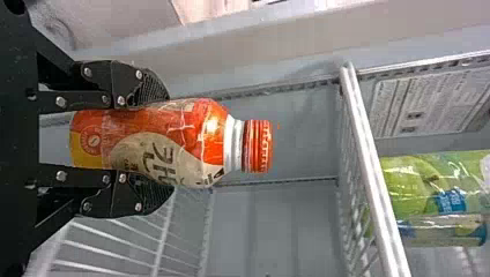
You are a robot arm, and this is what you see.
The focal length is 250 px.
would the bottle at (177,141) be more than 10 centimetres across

nope

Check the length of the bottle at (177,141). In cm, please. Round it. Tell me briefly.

Measured along its longest side, the bottle at (177,141) is about 12 centimetres.

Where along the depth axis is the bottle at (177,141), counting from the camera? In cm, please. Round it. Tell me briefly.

The bottle at (177,141) lies at roughly 13 centimetres from the camera.

